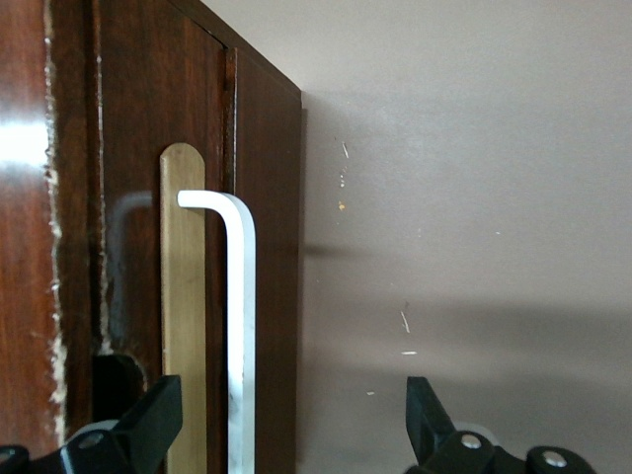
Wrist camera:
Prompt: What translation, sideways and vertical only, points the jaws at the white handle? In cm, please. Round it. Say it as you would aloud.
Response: Three centimetres to the left / eight centimetres up

